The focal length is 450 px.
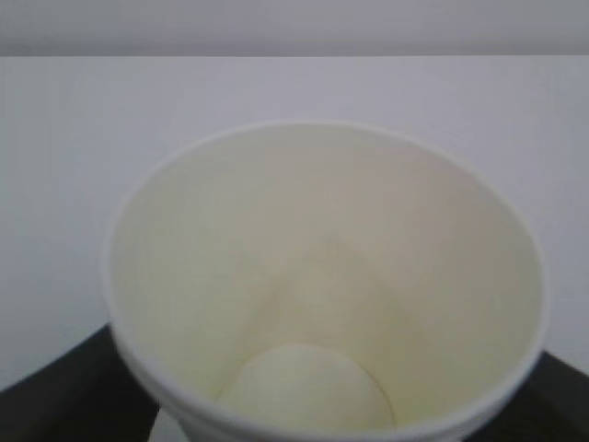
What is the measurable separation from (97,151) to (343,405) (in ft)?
0.614

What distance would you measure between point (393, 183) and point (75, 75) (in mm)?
290

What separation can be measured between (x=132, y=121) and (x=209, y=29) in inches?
5.04

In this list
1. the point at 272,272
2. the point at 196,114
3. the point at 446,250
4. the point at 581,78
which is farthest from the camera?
the point at 581,78

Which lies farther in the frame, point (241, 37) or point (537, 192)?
point (241, 37)

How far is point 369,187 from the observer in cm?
10.9

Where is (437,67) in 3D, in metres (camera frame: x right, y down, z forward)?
(0.111, -0.108, 0.354)

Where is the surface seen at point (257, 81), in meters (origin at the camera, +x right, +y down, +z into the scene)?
(-0.027, -0.089, 0.324)

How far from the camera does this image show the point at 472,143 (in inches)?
10.66

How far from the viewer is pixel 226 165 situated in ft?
0.325

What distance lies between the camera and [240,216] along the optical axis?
0.108 meters

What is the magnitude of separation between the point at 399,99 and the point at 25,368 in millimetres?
259

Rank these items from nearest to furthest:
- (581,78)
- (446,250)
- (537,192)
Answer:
(446,250) < (537,192) < (581,78)

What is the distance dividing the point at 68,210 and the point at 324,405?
0.479 ft

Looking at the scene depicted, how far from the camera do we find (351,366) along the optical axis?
0.499 ft

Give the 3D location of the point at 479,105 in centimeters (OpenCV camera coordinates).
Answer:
(12.5, -6.8, 30.8)

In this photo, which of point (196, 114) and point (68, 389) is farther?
point (196, 114)

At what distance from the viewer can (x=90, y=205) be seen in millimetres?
215

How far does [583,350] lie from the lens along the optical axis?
165 millimetres

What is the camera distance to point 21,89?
30.0 centimetres

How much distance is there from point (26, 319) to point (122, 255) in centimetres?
11.7

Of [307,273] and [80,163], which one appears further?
[80,163]

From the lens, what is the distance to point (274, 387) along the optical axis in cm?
14.7
